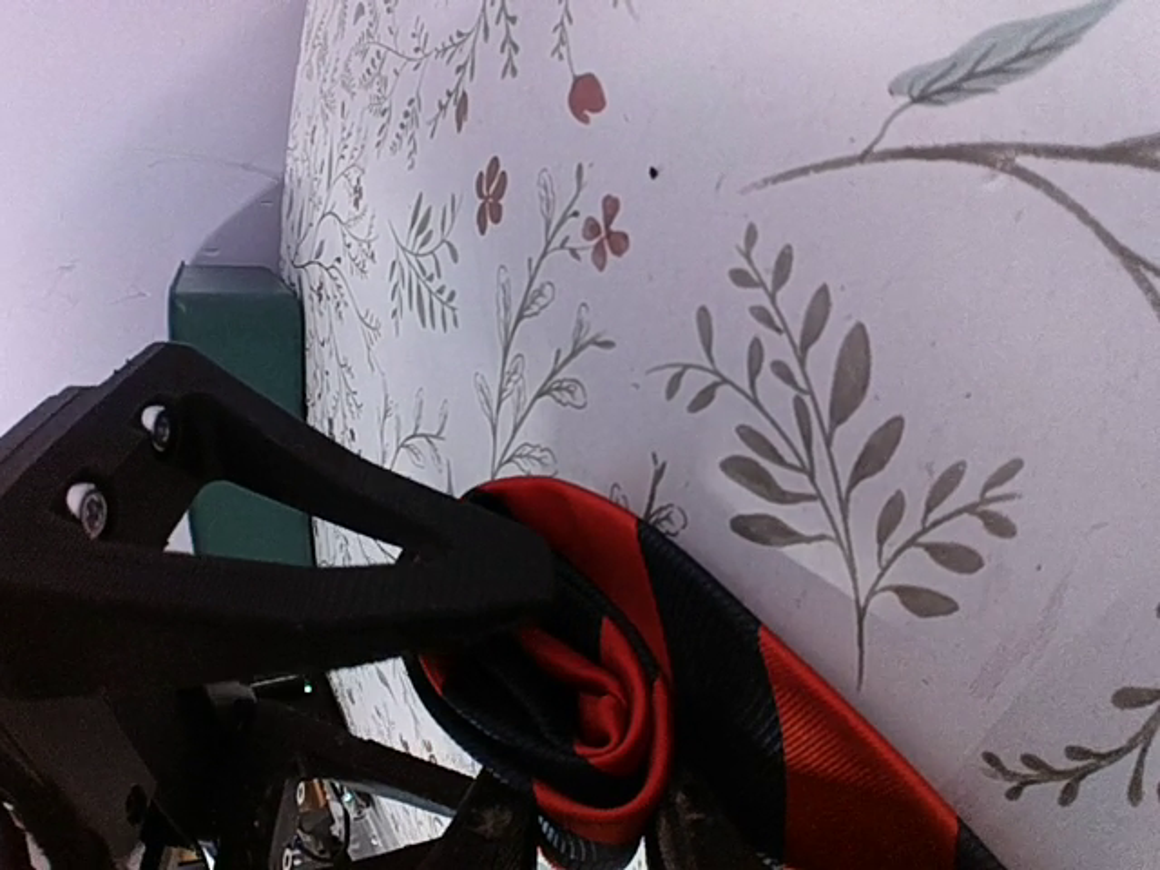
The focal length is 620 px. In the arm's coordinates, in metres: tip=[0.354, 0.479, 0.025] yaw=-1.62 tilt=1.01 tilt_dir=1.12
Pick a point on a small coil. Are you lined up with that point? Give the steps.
Small coil: at (609, 707)
Going straight down, the gripper lands at: (649, 723)
Offset right in the image: about 0.014 m (measured parallel to the ground, though from here the point appears left of the landing spot)
Offset up in the image: about 0.018 m
Image right, in the arm's axes = (cos(yaw), sin(yaw)) = (cos(-1.62), sin(-1.62)) = (-0.049, -0.999)
Image up, in the arm's axes = (-sin(yaw), cos(yaw)) = (0.999, -0.049)
Move = offset right * image right + offset up * image up = 0.014 * (-0.049, -0.999) + 0.018 * (0.999, -0.049) = (0.017, -0.015) m
Goal = tip + move = (0.354, 0.479) + (0.017, -0.015) = (0.371, 0.464) m
Distance to move = sqrt(0.017^2 + (-0.015)^2) = 0.023 m
Lined up (within 0.02 m)? 0.023 >= 0.02, so no
